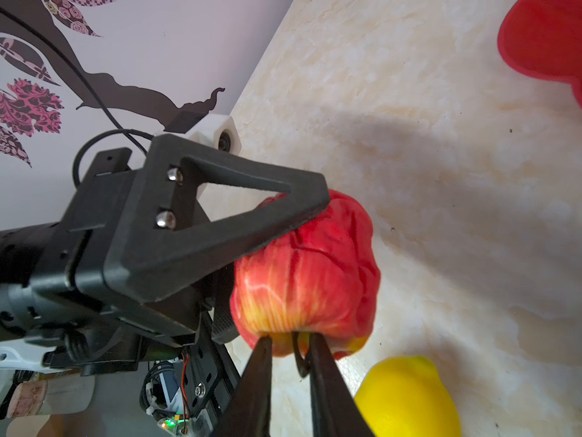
Question: Measure how far the spot at column 367, row 244 and the spot at column 432, row 315 are from each other. Use inches.
Answer: 5.5 in

Question: Given 5 in, is the apple nearer the camera than that? Return a boolean. Write "None" for anything that's not in the picture.
Answer: true

